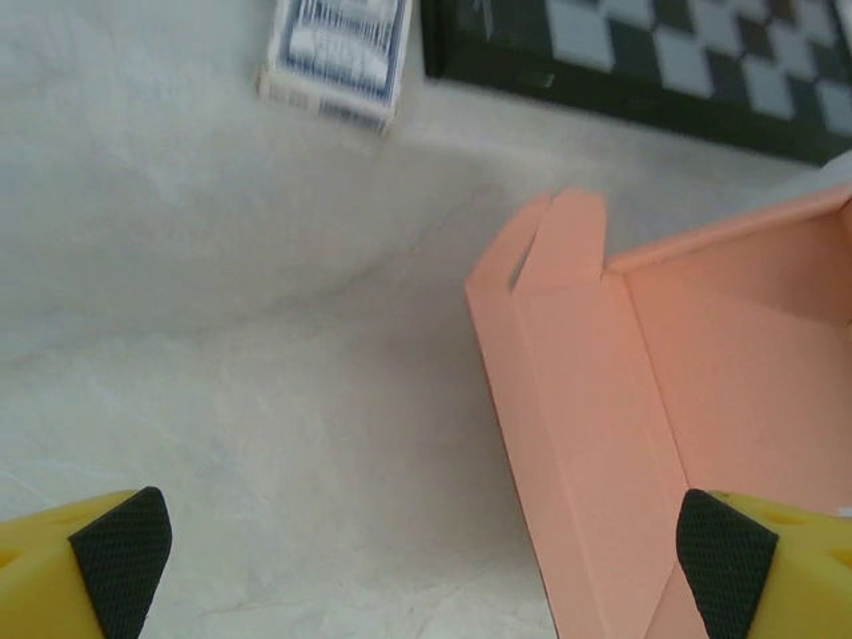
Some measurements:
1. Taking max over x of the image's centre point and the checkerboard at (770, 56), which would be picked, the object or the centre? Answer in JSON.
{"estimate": "the object"}
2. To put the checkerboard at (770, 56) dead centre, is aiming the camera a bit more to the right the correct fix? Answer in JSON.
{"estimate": "yes"}
